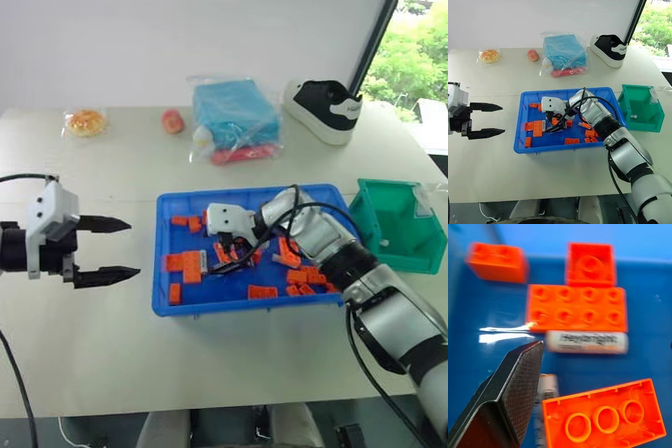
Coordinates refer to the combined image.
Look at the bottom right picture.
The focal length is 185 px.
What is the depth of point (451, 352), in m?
0.12
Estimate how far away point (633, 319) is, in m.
0.14
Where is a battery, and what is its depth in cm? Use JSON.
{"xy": [586, 342], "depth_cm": 11.9}
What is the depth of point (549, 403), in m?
0.10
